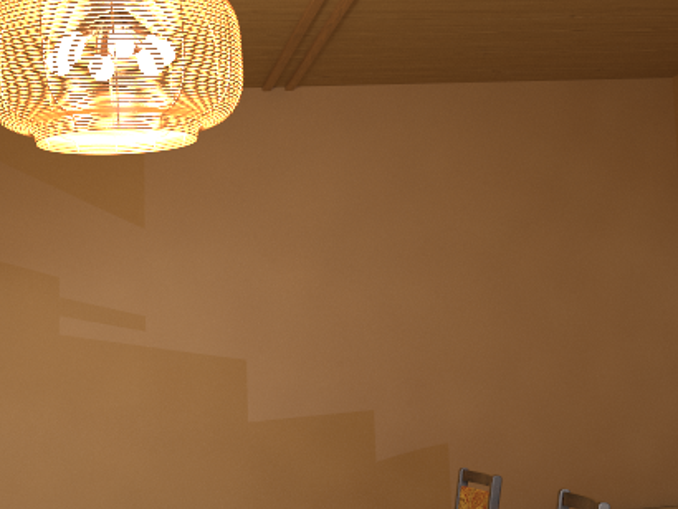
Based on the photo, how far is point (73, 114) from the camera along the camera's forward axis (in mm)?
4361

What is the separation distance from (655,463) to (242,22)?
361 centimetres

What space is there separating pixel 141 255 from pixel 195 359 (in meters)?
0.63

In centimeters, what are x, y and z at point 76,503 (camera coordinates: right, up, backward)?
(-139, -133, -783)

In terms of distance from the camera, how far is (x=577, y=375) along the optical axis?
8.34m

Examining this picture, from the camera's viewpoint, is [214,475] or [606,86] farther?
[606,86]

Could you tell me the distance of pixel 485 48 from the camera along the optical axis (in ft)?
24.6

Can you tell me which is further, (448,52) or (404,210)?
(404,210)

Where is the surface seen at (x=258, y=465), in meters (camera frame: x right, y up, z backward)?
(-0.44, -1.15, -8.00)

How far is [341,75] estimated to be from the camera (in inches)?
314

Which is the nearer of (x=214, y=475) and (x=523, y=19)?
(x=523, y=19)

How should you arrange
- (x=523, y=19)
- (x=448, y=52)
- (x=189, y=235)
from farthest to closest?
(x=189, y=235) → (x=448, y=52) → (x=523, y=19)

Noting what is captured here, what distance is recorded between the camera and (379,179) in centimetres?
825

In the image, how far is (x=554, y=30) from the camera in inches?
282

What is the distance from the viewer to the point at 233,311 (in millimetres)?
8052

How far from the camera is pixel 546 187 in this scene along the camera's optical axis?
8.40m

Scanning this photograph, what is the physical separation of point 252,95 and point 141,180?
2.52 feet

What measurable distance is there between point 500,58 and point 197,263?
196 cm

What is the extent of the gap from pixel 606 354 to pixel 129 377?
8.86 ft

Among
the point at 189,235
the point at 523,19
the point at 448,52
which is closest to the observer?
the point at 523,19

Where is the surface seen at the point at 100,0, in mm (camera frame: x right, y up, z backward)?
(-665, 706, -4250)

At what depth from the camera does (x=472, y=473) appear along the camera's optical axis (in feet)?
17.0

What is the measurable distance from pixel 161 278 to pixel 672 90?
3.16 meters
